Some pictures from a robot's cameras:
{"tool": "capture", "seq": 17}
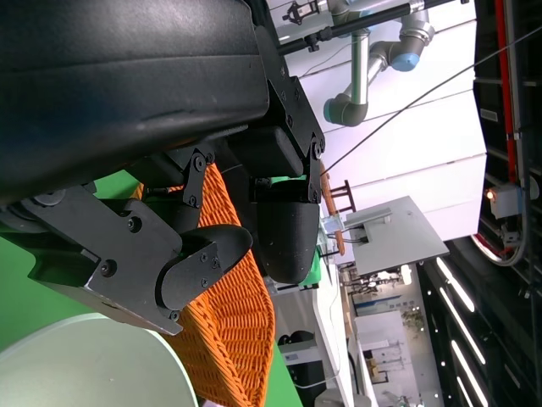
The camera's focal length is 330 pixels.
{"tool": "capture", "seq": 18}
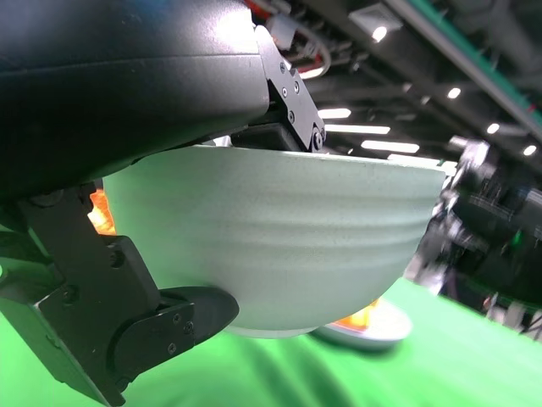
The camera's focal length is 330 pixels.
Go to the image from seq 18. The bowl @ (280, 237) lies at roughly 0.10 m from the camera.
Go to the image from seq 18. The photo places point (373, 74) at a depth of 5.16 m.
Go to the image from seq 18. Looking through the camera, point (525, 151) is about 5.52 m away.
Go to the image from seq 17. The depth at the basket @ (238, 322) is 0.49 m.
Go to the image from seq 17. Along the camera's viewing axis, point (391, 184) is 2.14 m out.
